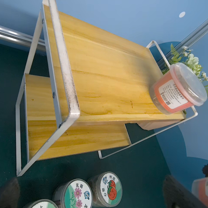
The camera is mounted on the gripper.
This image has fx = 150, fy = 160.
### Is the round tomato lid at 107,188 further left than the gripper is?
no

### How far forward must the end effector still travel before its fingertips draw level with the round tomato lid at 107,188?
19.0cm ahead.

